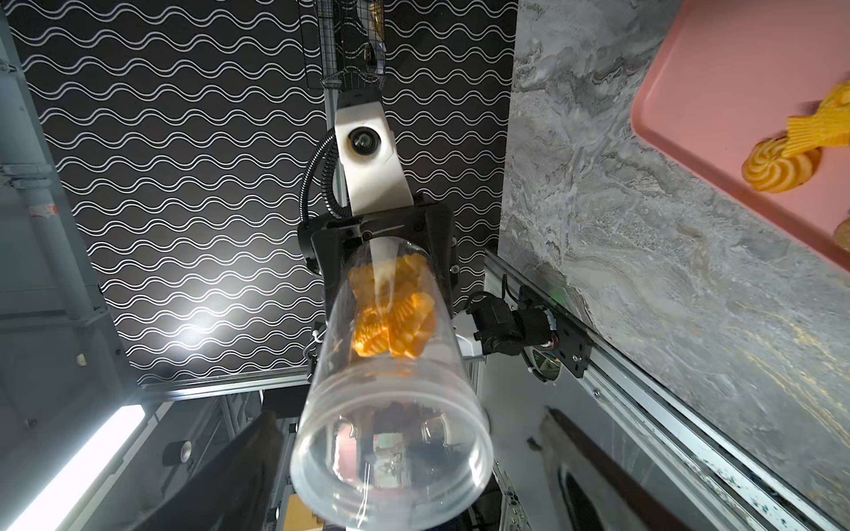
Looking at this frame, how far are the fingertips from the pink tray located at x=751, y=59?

0.382 metres

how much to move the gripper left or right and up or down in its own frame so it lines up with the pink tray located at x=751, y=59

0.281 metres to the right, 0.116 metres up

